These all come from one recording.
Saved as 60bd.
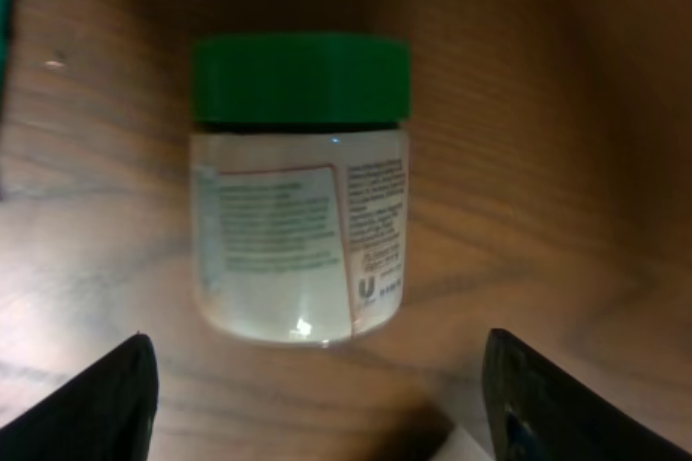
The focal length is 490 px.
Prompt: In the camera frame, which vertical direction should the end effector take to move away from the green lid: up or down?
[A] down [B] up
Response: [A]

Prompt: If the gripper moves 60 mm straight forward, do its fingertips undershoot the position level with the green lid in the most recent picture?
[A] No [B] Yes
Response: [A]

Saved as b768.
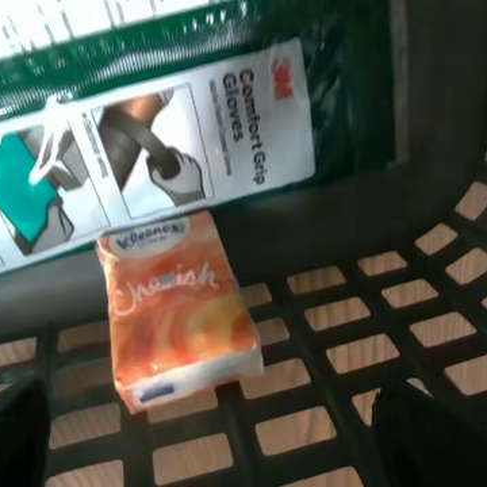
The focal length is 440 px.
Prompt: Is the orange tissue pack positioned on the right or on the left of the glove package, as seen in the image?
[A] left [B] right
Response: [B]

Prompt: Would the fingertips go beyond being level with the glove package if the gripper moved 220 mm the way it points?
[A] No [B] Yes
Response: [B]

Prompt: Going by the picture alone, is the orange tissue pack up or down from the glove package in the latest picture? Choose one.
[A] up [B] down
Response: [B]

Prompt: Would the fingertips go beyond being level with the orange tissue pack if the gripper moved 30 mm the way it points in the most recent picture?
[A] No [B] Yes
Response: [A]

